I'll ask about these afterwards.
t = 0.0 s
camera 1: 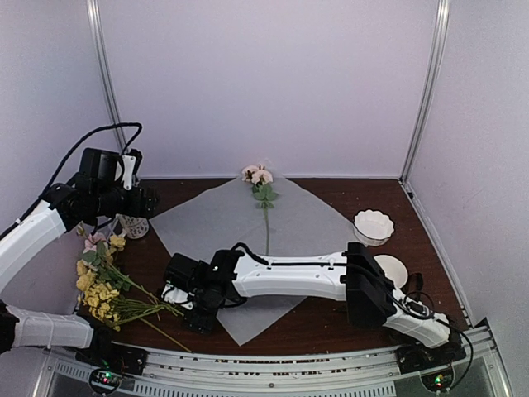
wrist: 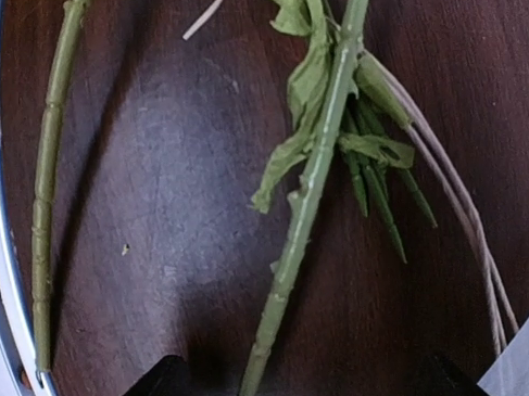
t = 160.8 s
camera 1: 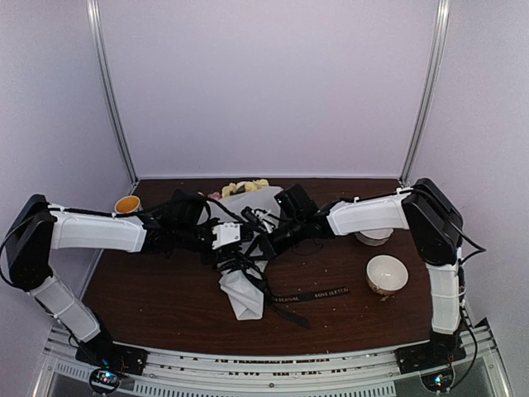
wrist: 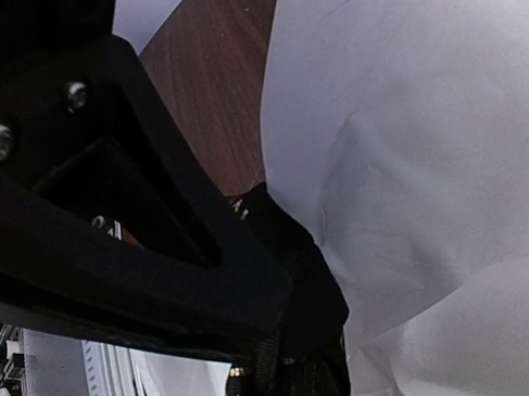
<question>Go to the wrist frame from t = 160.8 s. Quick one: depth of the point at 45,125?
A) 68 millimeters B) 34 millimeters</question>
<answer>A)</answer>
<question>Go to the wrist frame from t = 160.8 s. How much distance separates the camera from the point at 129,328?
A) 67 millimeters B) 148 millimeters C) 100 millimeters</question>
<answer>A)</answer>
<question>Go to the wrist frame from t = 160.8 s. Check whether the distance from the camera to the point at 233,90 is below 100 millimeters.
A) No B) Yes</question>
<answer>A)</answer>
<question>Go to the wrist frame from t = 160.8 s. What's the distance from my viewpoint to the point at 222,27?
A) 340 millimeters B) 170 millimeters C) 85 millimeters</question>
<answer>A)</answer>
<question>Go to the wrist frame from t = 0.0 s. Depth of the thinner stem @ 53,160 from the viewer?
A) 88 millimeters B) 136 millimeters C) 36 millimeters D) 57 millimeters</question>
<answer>A)</answer>
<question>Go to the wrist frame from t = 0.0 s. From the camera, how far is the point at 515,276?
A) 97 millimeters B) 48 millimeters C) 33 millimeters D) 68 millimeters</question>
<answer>A)</answer>
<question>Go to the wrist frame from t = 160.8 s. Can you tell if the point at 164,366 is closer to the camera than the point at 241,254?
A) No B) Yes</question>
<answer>A)</answer>
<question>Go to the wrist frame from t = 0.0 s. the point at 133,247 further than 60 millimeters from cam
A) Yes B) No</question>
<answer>A)</answer>
